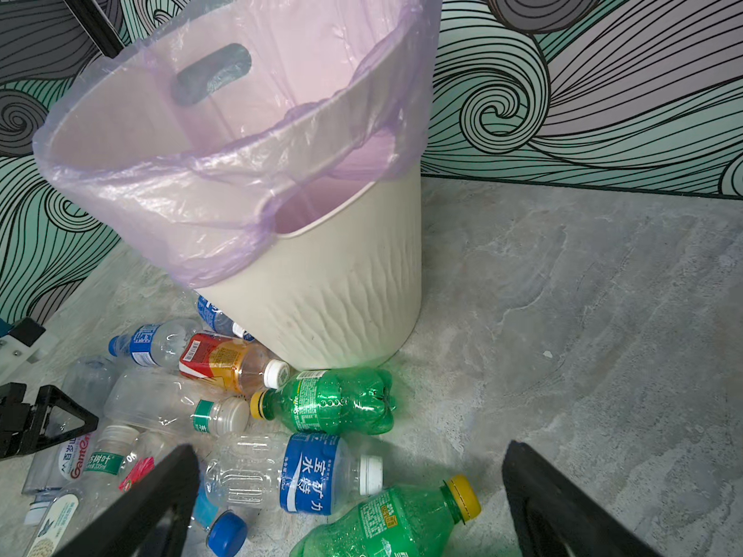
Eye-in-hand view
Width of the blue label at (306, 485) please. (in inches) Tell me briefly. 1.8 inches, roughly.
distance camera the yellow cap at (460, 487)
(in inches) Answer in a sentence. It's roughly 10.5 inches from the lens.
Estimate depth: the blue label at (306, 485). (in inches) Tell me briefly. 11.1 inches, roughly.
